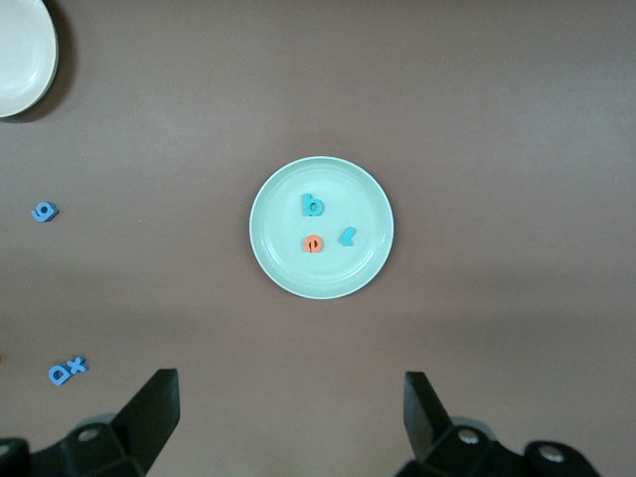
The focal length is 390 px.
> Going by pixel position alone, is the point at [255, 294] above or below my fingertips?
Above.
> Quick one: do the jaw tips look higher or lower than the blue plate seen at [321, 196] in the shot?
Lower.
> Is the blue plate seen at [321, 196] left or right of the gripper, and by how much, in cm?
Right 1.6 centimeters.
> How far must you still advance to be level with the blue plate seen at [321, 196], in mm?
390 millimeters.
